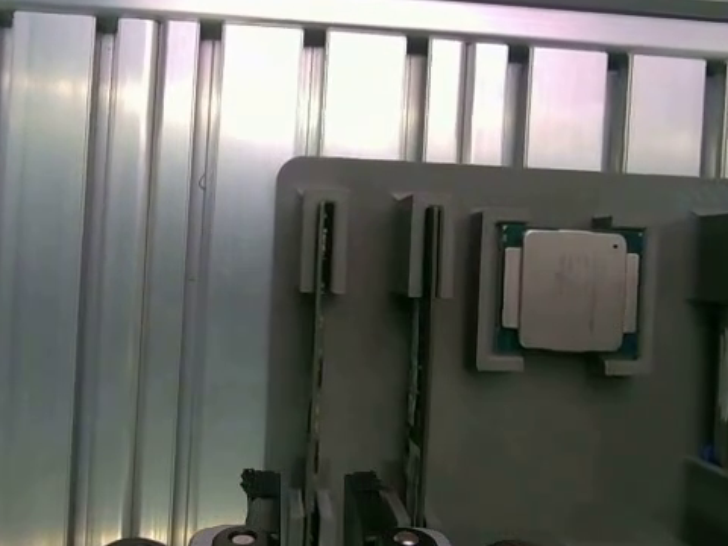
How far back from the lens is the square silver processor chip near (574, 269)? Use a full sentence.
Looking through the camera, the square silver processor chip near (574, 269) is about 21.1 cm away.

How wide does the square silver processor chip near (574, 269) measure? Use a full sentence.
The width across the square silver processor chip near (574, 269) works out to 3.8 cm.

